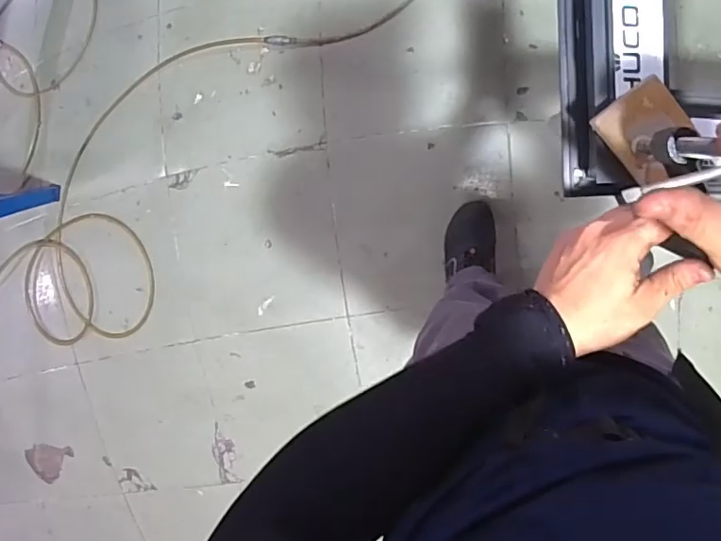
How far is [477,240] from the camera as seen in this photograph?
4.090 ft

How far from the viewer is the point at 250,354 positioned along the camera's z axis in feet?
4.66

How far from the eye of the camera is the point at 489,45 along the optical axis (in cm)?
121.4

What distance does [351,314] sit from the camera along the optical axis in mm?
1372

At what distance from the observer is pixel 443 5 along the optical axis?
4.016 feet

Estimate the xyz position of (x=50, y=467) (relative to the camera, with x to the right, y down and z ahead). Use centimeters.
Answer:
(-101.0, 50.9, 154.6)

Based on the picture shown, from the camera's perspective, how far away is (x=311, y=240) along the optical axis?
1.34 m

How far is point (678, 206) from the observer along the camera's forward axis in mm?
225

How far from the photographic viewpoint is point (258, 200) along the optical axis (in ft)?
4.35

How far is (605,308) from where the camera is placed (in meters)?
0.36
